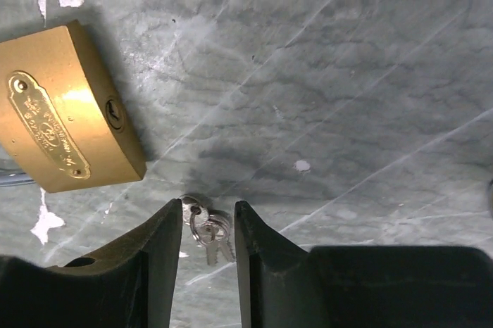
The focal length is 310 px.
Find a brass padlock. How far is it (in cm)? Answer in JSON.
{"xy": [35, 79], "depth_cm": 10.7}
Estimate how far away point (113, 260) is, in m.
0.075
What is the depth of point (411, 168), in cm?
13.6
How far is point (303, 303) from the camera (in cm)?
4.0
